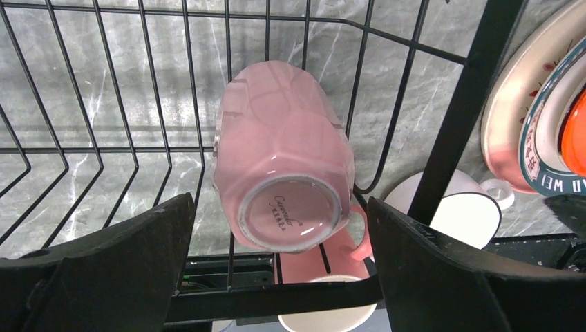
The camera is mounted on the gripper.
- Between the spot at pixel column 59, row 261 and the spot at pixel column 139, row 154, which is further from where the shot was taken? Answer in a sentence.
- That would be the spot at pixel column 139, row 154.
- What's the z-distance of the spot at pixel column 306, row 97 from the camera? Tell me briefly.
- About 16 cm.
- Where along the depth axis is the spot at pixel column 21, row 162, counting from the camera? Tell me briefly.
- Somewhere near 25 cm.
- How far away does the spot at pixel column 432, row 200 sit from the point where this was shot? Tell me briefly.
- 12 cm, roughly.
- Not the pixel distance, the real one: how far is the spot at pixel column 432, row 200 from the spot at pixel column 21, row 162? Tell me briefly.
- Approximately 32 cm.
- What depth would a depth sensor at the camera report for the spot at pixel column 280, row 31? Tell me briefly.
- Maybe 22 cm.
